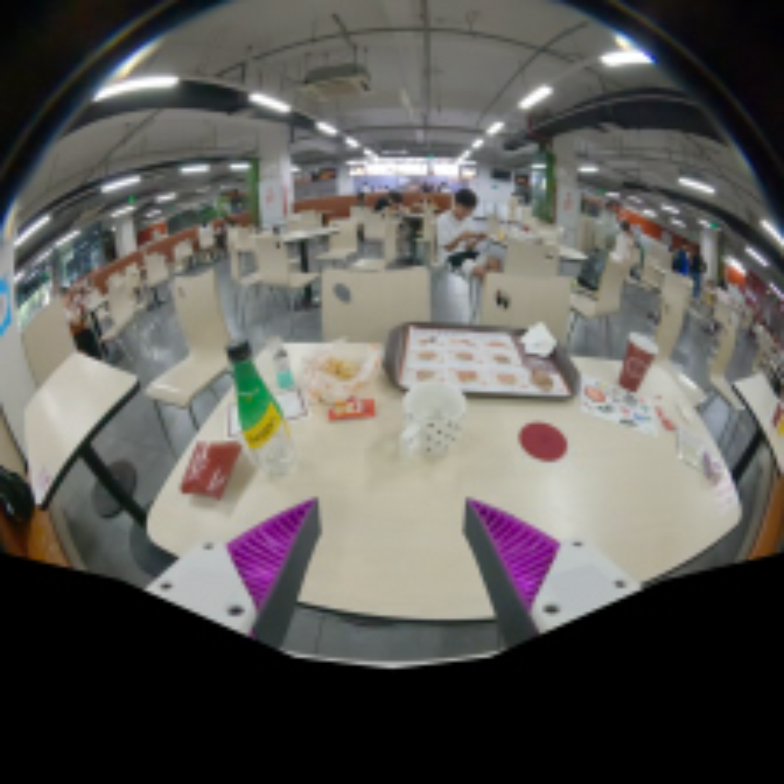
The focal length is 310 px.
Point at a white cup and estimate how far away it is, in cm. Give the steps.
Position in the image: (432, 400)
Endpoints: (430, 453), (435, 383)
Apparent size = sqrt((435 - 430)^2 + (453 - 383)^2) = 70 px
True size ≈ 10.9 cm
Depth = focal length * true size / apparent size = 310 * 10.9 / 70 = 48.3 cm
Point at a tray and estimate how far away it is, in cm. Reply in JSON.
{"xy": [397, 351], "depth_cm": 67.8}
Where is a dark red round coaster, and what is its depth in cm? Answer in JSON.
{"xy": [544, 442], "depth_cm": 46.7}
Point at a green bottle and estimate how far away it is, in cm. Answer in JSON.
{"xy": [264, 428], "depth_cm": 35.6}
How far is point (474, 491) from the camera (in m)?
0.40
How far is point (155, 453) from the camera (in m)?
1.45
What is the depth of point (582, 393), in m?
0.57
